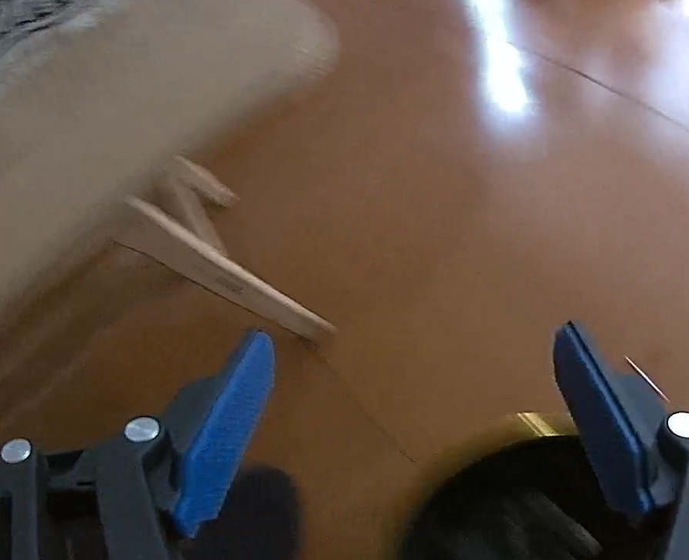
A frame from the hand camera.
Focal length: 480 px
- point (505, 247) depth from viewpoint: 70cm
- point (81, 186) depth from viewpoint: 34cm
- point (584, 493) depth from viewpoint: 41cm
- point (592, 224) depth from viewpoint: 68cm
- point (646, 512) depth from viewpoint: 6cm
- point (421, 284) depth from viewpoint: 71cm
